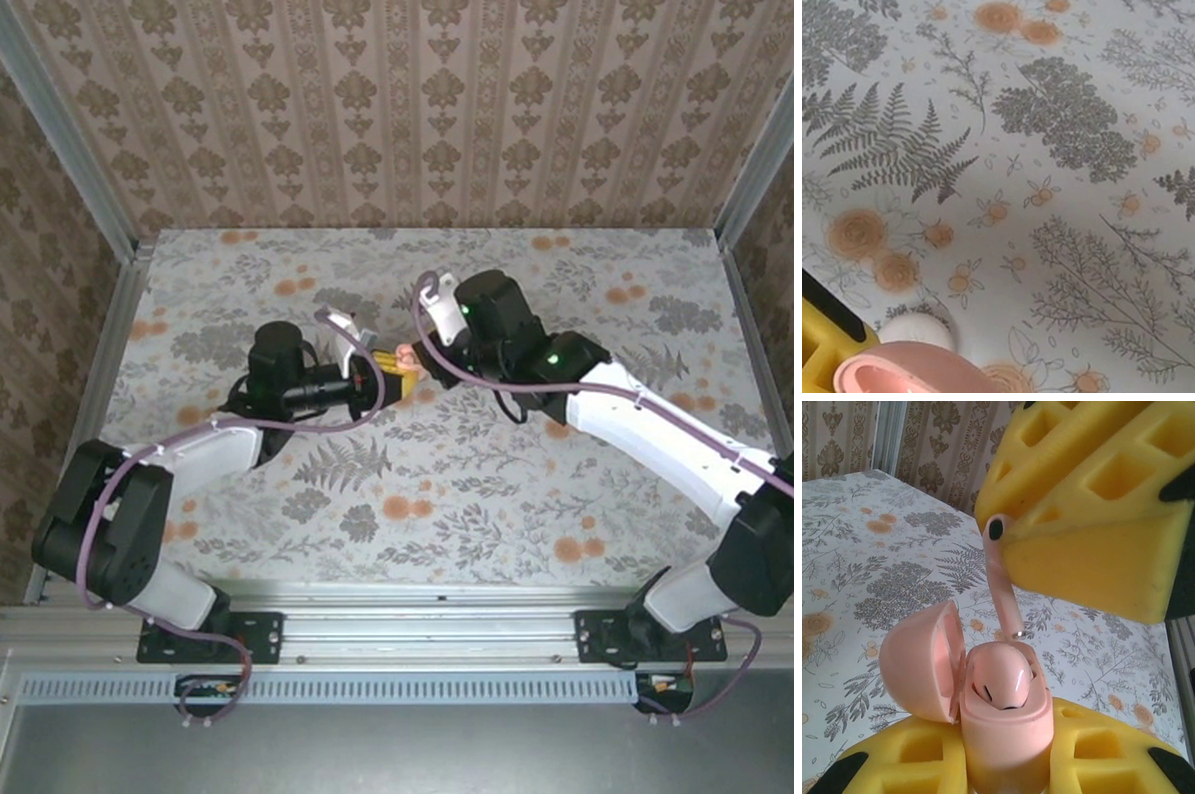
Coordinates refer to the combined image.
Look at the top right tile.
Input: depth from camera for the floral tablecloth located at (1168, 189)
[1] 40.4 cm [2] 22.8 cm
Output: 1
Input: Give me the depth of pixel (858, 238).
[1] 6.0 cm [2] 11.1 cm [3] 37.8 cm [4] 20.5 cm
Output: 3
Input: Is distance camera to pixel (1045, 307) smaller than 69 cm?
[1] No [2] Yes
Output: 2
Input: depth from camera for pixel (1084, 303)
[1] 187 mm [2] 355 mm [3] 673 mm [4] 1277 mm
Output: 2
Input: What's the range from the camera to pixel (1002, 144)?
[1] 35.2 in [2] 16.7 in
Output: 2
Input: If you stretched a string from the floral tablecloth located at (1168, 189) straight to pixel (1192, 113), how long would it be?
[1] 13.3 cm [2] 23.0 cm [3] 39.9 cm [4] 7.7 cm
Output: 4
